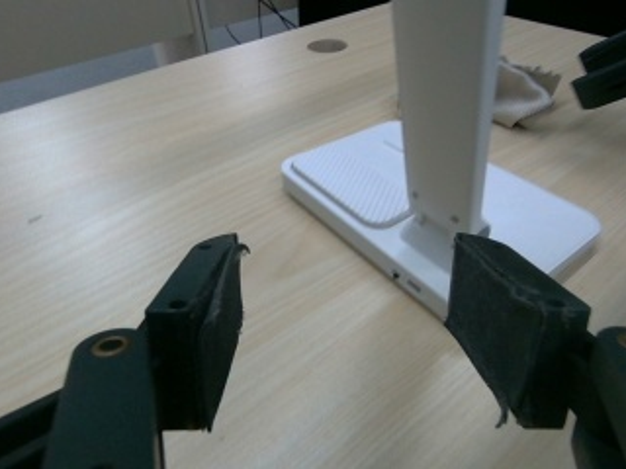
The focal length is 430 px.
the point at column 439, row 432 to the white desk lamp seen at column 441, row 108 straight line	13 cm
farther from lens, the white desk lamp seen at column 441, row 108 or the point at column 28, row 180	the point at column 28, row 180
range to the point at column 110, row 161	34 cm
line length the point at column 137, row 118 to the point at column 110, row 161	7 cm
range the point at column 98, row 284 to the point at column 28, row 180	15 cm
